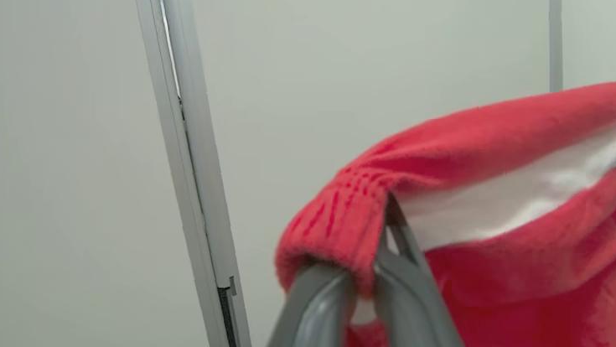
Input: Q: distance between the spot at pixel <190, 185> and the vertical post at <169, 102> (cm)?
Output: Estimated: 12.4 centimetres.
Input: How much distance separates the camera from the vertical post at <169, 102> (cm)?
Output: That's 62.0 centimetres.
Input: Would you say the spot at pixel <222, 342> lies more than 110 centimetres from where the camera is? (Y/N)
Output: N
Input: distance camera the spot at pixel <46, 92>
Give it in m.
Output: 0.545 metres from the camera.
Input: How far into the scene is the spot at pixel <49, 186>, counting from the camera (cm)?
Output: Roughly 55.6 centimetres from the viewpoint.
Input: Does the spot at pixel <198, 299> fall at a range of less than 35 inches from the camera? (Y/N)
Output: Y
